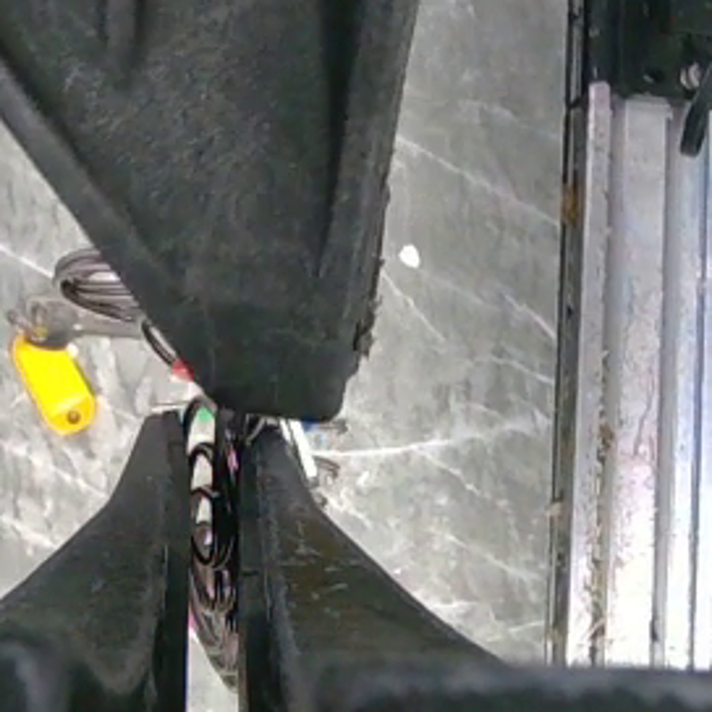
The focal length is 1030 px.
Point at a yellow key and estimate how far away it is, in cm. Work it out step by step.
Location: (53, 375)
Edge pixels: (35, 346), (81, 429)
Span in the image = √((81 − 35)² + (429 − 346)²) = 95 px
Actual span ≈ 4.1 cm
Distance from the camera = focal length × actual span / span in the image = 1030 × 4.1 / 95 = 44.5 cm
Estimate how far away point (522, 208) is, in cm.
48.3
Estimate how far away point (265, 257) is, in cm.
9.2
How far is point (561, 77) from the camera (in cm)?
49.2
